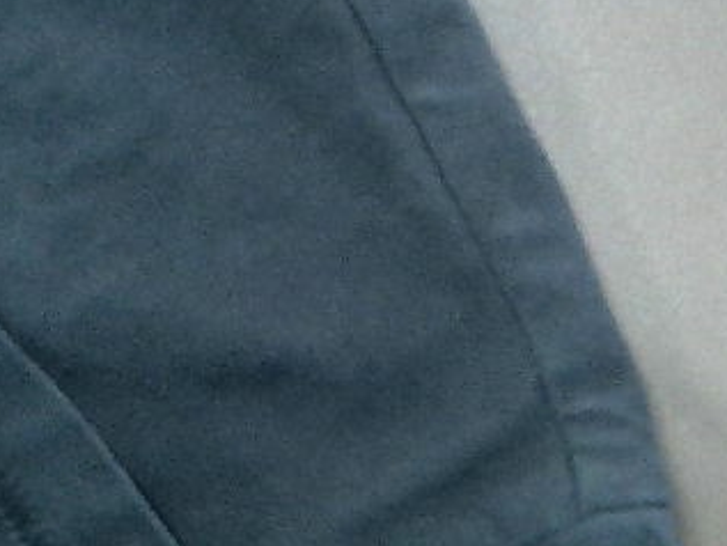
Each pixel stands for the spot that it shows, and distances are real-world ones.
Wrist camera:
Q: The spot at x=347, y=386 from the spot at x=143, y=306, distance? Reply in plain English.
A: The spot at x=143, y=306 lies at a distance from the spot at x=347, y=386 of about 3.6 centimetres.
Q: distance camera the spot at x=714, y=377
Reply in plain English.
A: Relative to the camera, the spot at x=714, y=377 sits at a depth of 15.2 centimetres.
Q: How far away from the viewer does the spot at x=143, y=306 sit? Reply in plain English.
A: The distance from the camera to the spot at x=143, y=306 is 16.8 centimetres.
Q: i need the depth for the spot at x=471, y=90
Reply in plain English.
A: Relative to the camera, the spot at x=471, y=90 sits at a depth of 16.3 centimetres.
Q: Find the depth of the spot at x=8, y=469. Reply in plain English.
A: In camera coordinates, the spot at x=8, y=469 has a depth of 16.6 centimetres.
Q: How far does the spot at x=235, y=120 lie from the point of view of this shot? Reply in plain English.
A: The spot at x=235, y=120 is at a depth of 17.1 centimetres.
